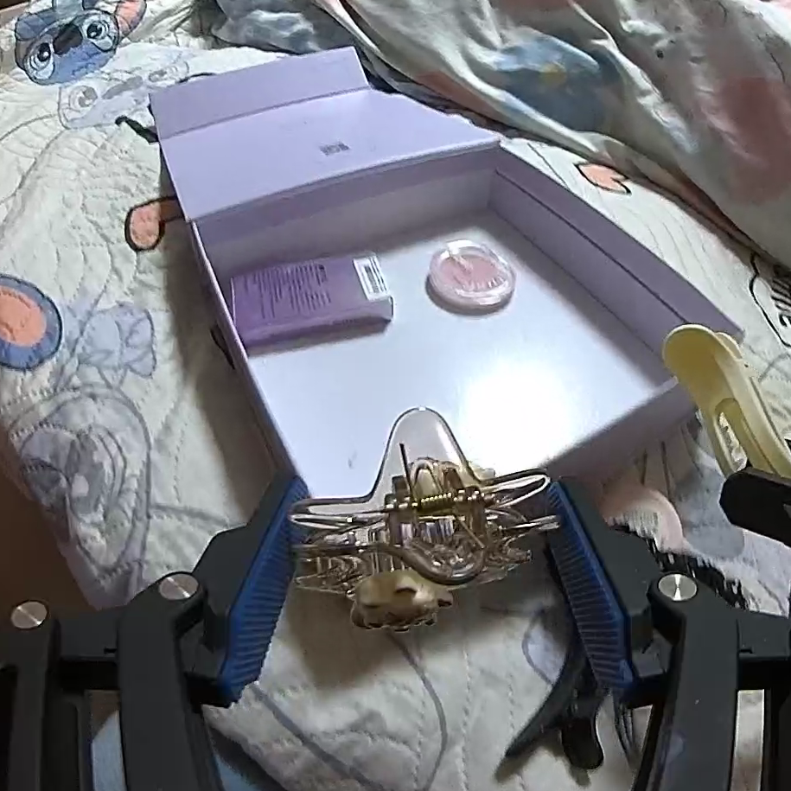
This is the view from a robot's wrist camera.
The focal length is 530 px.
**Guess how far the round pink compact is from the lens. In m, please. Just the number.**
0.328

**narrower than 0.1 metres, the round pink compact?**
yes

**Not the pixel distance, the real one: how far is the round pink compact at (473, 277) from the wiry gold star clip at (425, 532)? In m, please. Just the number.**
0.240

**Farther one, the wiry gold star clip or the purple packet?**
purple packet

